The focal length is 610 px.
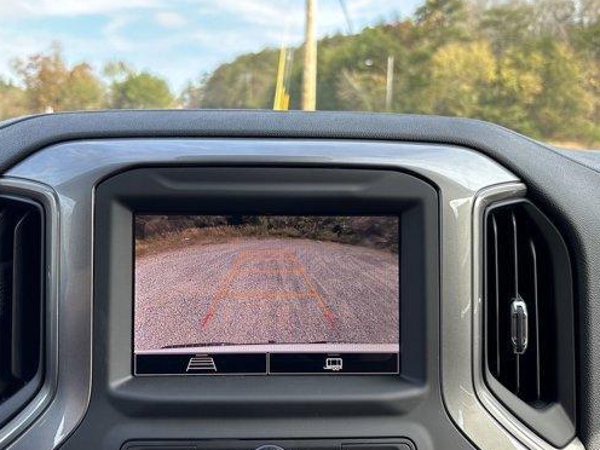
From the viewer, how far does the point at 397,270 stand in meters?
1.52

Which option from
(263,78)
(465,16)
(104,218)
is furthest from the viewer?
(465,16)

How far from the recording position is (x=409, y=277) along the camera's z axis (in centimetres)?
151

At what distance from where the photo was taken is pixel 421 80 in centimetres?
1468

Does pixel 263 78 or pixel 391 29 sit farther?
pixel 391 29

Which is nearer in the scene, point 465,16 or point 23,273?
point 23,273

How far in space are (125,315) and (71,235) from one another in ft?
0.74

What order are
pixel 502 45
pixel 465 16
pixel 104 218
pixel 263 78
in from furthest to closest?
pixel 465 16 → pixel 502 45 → pixel 263 78 → pixel 104 218

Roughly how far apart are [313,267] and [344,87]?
11.6 metres

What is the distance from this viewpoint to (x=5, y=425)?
4.73 ft

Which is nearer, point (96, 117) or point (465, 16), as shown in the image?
point (96, 117)

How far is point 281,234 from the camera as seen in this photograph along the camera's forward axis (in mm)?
1484

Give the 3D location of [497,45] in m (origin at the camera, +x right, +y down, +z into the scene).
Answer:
(4.29, -3.91, 13.64)

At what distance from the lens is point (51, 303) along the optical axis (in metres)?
1.41

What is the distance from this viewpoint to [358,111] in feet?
5.39

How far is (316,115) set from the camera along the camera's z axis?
1591 mm

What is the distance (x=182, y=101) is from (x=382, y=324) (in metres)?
2.98

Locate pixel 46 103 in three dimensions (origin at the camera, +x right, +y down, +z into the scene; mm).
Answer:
(-1718, -825, 4076)

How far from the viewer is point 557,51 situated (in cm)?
1208

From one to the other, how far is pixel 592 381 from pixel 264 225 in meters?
0.94

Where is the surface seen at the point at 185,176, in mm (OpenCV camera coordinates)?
(-269, -115, 1432)

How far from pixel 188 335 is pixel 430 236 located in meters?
0.63

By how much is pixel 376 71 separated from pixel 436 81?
137 centimetres
